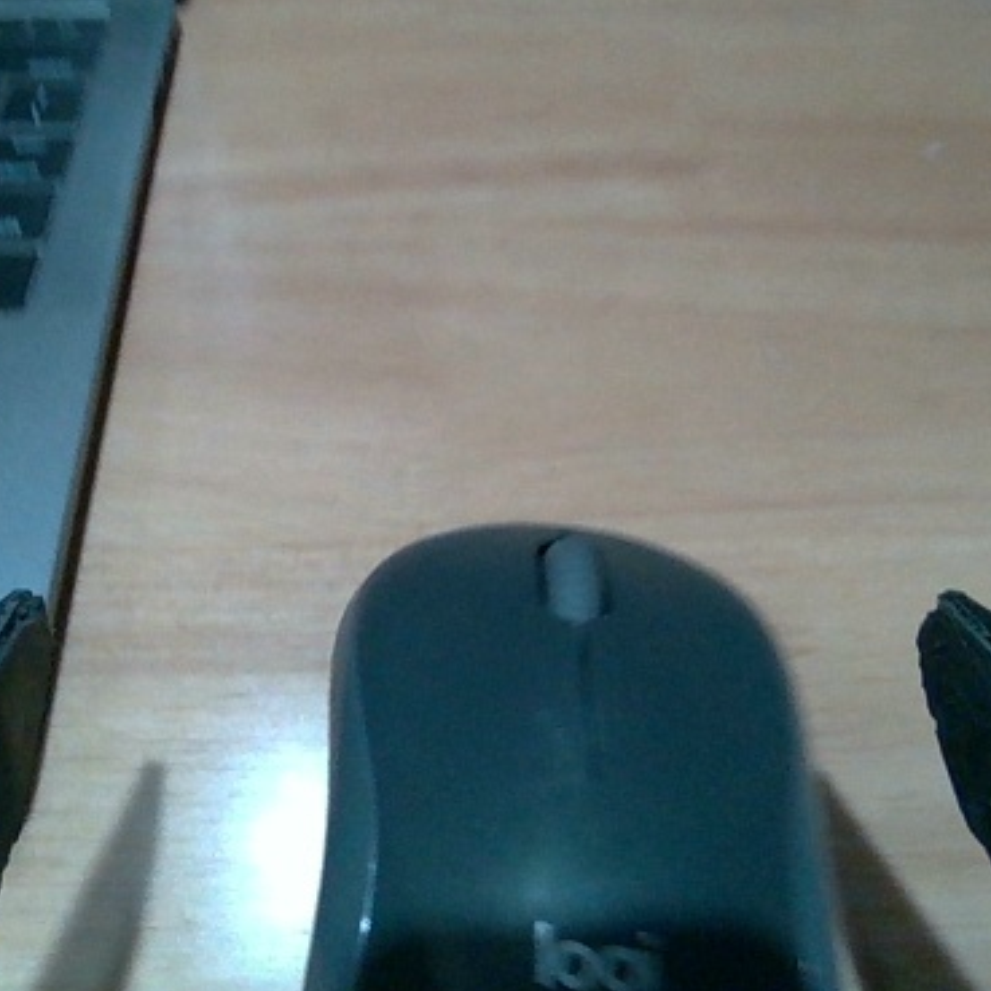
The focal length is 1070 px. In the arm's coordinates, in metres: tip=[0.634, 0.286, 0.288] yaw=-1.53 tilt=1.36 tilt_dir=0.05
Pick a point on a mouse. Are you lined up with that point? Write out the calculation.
Mouse: pixel (570, 788)
Spot straight below the gripper: (466, 726)
Error right in the image ≈ 0.010 m
Error up in the image ≈ -0.007 m
Image right, in the arm's axes = (cos(yaw), sin(yaw)) = (cos(-1.53), sin(-1.53)) = (0.041, -0.999)
Image up, in the arm's axes = (-sin(yaw), cos(yaw)) = (0.999, 0.041)
Move = error right · image right + error up · image up = 0.010 · (0.041, -0.999) + (-0.007) · (0.999, 0.041) = (-0.007, -0.010) m
Goal = tip + move = (0.634, 0.286) + (-0.007, -0.010) = (0.627, 0.276) m
Length of the move = √((-0.007)² + (-0.010)²) = 0.012 m
Lined up (within 0.02 m)? 0.012 < 0.02, so yes
